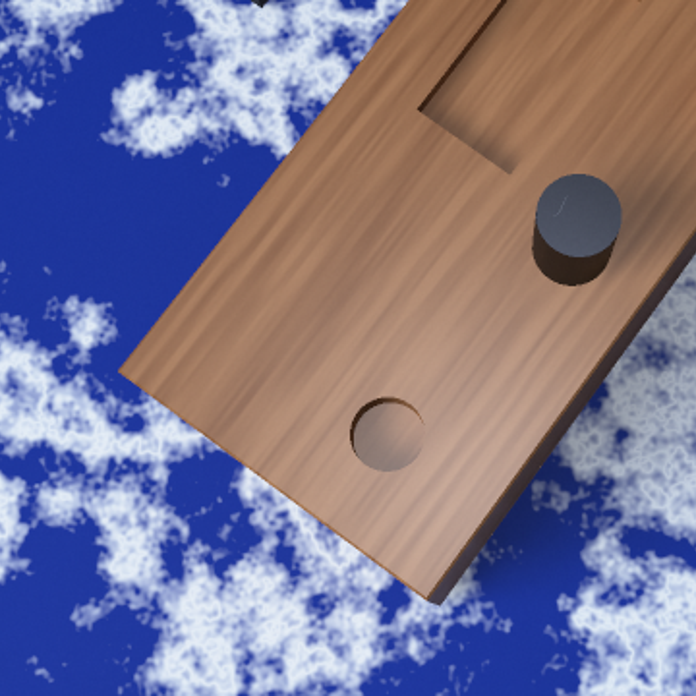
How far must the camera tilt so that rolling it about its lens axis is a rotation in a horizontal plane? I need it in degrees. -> 12
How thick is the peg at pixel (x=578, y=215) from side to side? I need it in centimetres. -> 1.5
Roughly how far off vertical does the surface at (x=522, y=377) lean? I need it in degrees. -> 90
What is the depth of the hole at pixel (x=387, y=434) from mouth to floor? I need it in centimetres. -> 0.7
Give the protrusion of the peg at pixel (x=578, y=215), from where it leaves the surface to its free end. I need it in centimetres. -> 2.2
